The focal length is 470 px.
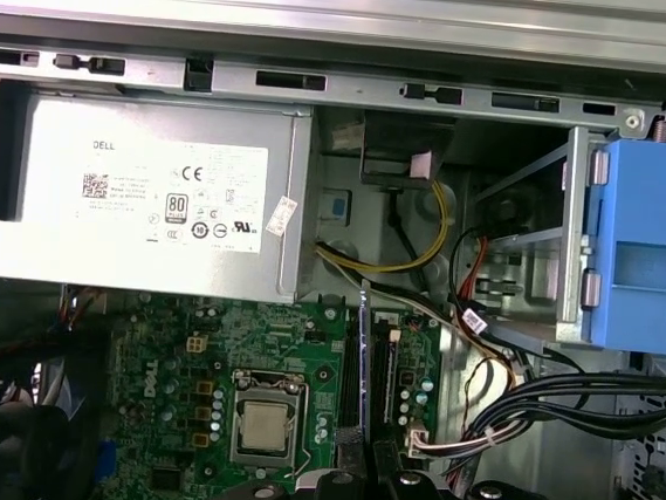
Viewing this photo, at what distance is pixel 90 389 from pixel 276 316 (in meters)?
0.12

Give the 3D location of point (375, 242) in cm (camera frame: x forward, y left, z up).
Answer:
(33.9, -3.1, 0.5)

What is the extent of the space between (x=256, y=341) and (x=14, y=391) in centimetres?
15.0

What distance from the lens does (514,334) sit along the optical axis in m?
0.23

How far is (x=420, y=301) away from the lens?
321mm

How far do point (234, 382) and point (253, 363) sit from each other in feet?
0.06

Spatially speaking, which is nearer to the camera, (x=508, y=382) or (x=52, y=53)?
(x=52, y=53)

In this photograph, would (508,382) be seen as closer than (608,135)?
No

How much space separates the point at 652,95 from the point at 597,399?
237 mm

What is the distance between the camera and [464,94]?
0.18 m

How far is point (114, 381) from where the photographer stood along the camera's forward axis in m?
0.33

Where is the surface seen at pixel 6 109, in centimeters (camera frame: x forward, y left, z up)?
(18.6, 13.0, 5.6)

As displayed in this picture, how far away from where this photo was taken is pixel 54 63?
18.3 centimetres

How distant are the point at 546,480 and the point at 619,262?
0.23 metres

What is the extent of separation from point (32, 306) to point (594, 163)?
28.2 centimetres

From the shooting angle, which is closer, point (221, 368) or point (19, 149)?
point (19, 149)

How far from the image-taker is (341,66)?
18.1 cm

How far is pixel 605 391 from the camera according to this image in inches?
9.15

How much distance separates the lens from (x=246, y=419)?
1.038 feet

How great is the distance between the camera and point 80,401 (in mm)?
263

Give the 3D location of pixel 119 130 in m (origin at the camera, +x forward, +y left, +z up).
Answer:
(0.191, 0.087, 0.049)
